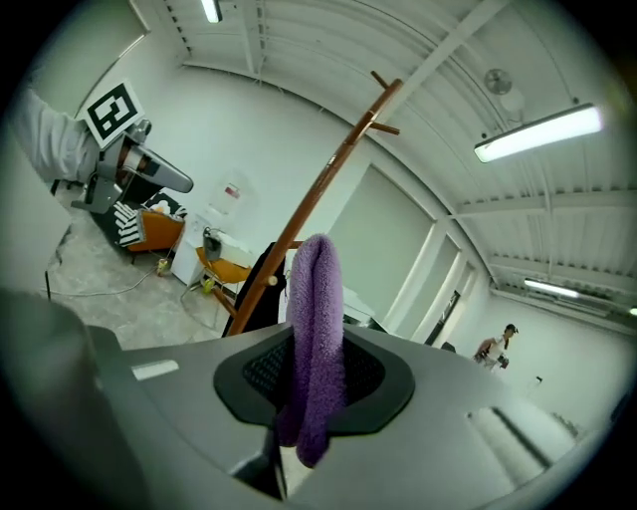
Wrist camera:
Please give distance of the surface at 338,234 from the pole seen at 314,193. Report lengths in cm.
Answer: 151.1 centimetres
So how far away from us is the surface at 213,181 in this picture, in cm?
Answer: 145.1 centimetres
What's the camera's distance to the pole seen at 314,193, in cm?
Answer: 31.1 centimetres
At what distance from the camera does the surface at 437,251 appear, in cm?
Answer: 201.3 centimetres
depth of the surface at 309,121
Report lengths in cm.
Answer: 157.1 centimetres
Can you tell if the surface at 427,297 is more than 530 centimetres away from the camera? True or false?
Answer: false
